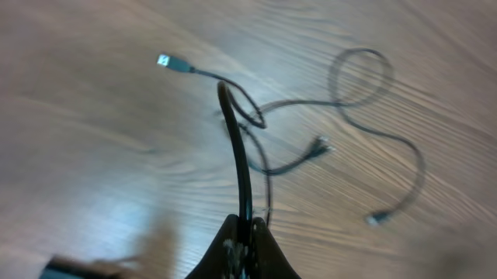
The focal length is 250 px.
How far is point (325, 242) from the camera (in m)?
0.444
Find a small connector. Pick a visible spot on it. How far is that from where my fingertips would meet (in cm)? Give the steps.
Where the fingertips would meet: at (246, 229), depth ≈ 9.5 cm
Small connector: at (169, 62), depth ≈ 33.5 cm
Forward = object depth - fingertip depth = 33.5 - 9.5 = 24.0 cm
Right of the fingertips ≈ -10.5 cm
Down from the fingertips ≈ -13.7 cm
Straight-line distance = √(forward² + right² + down²) = √(24.0² + (-10.5)² + (-13.7)²) = 29.6 cm
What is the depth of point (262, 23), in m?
0.354
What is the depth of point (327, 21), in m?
0.373
